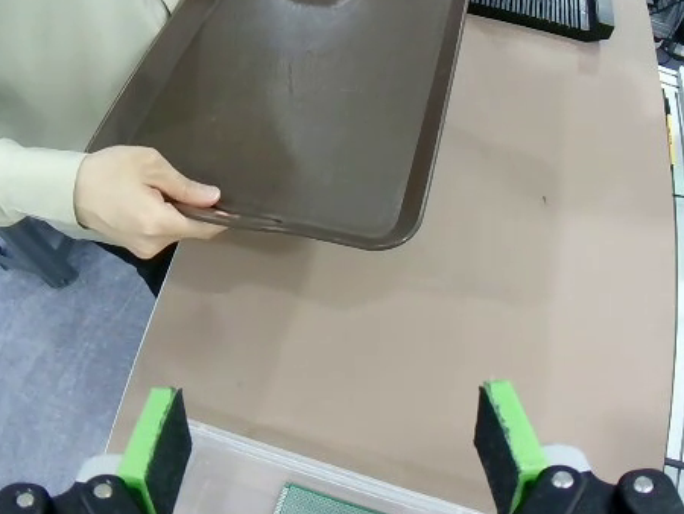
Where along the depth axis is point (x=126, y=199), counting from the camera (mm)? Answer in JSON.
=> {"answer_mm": 377}
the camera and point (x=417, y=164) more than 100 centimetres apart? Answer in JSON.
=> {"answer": false}
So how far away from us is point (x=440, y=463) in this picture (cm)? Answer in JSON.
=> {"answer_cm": 52.2}
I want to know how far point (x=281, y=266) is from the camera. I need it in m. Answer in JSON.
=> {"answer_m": 0.605}
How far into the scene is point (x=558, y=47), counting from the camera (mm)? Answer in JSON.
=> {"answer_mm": 735}
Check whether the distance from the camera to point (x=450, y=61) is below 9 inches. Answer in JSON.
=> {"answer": false}
